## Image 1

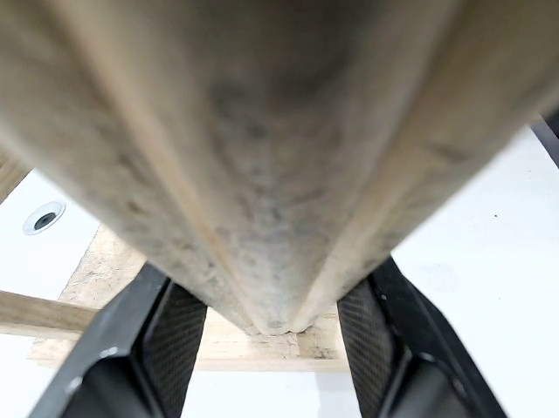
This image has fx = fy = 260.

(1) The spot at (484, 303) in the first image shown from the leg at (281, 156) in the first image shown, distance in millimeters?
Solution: 199
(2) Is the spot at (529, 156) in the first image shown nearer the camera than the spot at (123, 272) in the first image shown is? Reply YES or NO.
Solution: NO
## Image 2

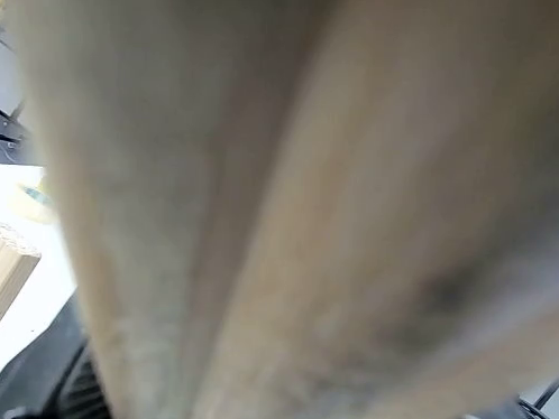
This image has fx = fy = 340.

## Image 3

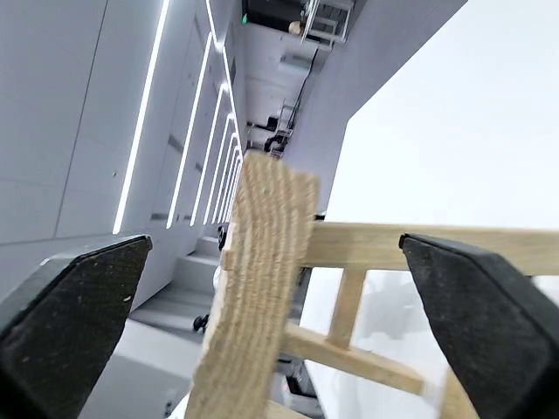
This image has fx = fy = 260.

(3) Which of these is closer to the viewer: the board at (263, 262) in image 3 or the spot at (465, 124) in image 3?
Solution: board at (263, 262) in image 3
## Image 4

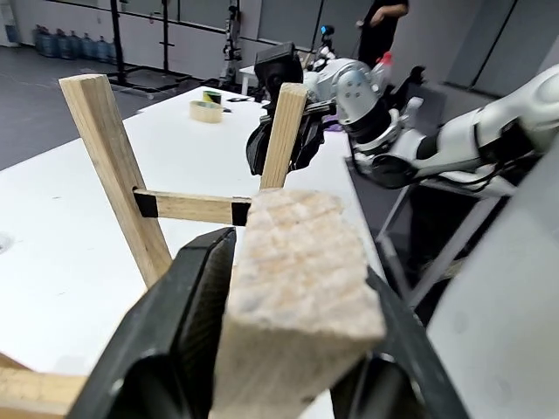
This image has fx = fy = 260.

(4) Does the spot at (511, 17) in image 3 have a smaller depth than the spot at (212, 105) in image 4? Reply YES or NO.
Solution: YES
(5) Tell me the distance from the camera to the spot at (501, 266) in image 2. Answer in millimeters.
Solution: 47
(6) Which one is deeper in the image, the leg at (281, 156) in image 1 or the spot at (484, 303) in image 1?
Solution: spot at (484, 303) in image 1
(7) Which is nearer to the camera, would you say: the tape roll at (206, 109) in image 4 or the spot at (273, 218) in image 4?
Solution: spot at (273, 218) in image 4
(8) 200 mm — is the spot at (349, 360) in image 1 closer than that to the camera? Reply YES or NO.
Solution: YES
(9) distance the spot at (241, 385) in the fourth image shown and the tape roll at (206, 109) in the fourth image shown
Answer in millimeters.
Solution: 990
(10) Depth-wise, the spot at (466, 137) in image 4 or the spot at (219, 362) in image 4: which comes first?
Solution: spot at (219, 362) in image 4
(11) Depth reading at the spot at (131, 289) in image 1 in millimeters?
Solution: 62
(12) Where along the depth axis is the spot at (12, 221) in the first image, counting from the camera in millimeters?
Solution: 310
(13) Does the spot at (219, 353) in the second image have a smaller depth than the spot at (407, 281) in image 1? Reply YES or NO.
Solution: YES
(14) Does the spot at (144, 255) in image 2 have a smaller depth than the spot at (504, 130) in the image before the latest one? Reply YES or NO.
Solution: YES
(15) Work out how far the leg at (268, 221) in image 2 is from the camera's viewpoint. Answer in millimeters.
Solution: 43
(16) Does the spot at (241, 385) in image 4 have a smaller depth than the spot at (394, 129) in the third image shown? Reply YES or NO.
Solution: YES
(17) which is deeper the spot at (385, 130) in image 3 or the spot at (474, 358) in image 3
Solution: spot at (385, 130) in image 3
